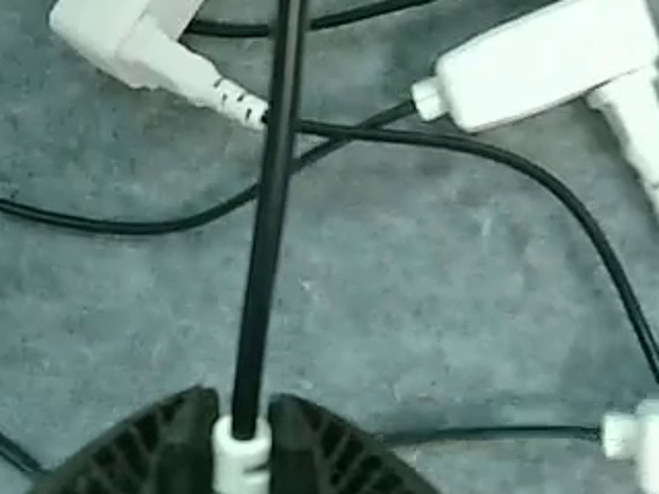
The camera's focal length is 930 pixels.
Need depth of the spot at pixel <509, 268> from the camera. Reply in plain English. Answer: 23.8 centimetres from the camera.
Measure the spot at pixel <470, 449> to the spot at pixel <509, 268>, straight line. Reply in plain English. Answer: Just about 4.7 centimetres.
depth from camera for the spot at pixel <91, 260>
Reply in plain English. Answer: It's 26.0 centimetres away.
